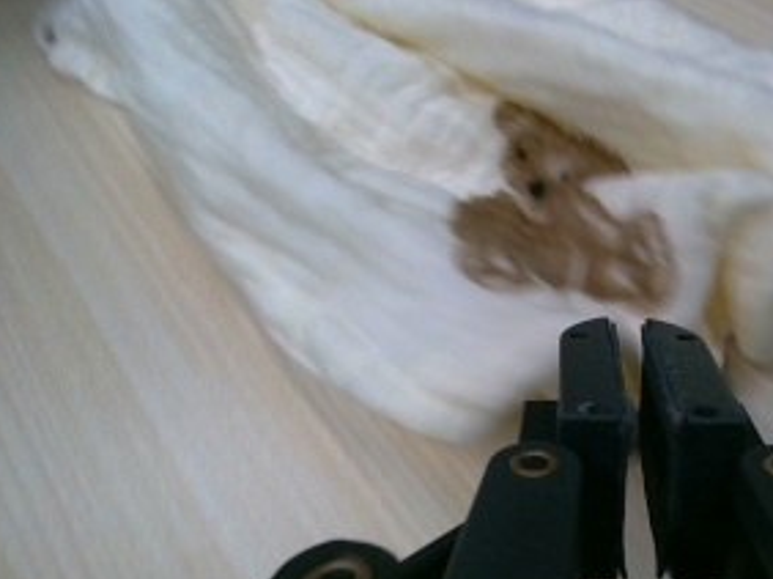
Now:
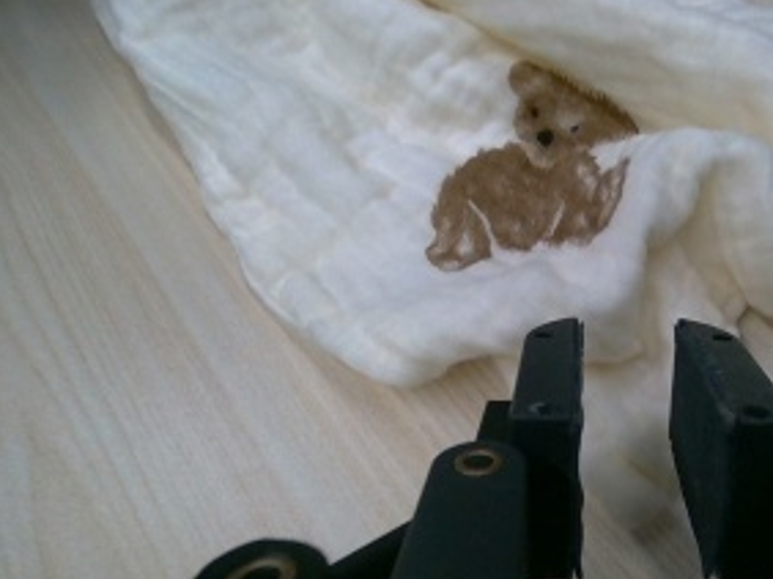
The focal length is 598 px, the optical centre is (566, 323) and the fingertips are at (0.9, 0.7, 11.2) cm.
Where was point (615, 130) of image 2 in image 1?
[605, 172]
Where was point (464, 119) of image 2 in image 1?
[447, 158]
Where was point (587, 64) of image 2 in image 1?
[575, 111]
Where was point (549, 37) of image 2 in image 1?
[533, 84]
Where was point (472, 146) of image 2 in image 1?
[460, 188]
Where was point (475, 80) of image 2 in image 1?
[457, 118]
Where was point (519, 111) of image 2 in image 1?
[506, 151]
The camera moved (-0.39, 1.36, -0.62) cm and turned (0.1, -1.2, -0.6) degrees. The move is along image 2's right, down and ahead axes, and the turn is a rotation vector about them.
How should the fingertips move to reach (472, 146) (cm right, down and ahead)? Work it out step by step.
Same point in image 1: (460, 188)
Lens distortion: small
Without the rotation = (460, 188) rotated by (-0.1, 1.2, 0.6) degrees = (474, 189)
Shift in y = 189 − 146 = 43 px
Pixels from centre = 189 − 323 = -134 px
Depth = (focal length × move down − pixels from centre × move ahead) ÷ shift = (598 × 1.36 − (-134) × (-0.62)) ÷ 43 = (813.28 − 83.08) ÷ 43 = 730.2 ÷ 43 = 17.0 cm
Right of the camera = (x − centre x) × depth ÷ focal length = (472 − 566) × 17.0 ÷ 598 = -2.7 cm
Down from the camera = (y − centre y) × depth ÷ focal length = (146 − 323) × 17.0 ÷ 598 = -5.0 cm
From the fingertips = (right, down, depth) − fingertips = (-2.7, -5.0, 17.0) − (0.9, 0.7, 11.2) = (-3.6, -5.7, 5.8) cm
Between the fingers? no
